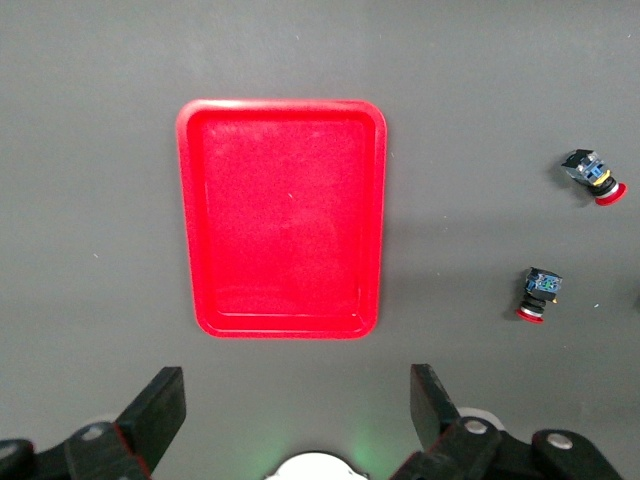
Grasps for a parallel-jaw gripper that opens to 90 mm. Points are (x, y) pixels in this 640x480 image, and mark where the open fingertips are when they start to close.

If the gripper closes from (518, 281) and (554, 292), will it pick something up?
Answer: Yes

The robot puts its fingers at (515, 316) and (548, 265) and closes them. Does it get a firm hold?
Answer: Yes

